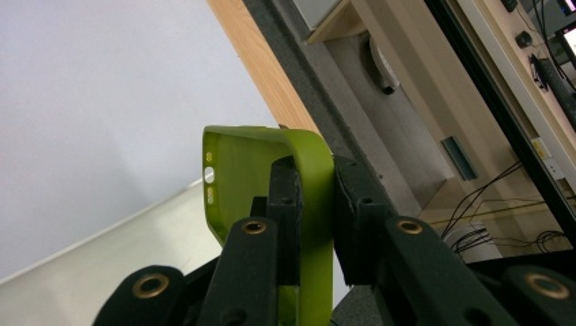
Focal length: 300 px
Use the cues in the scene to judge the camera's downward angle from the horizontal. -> 50°
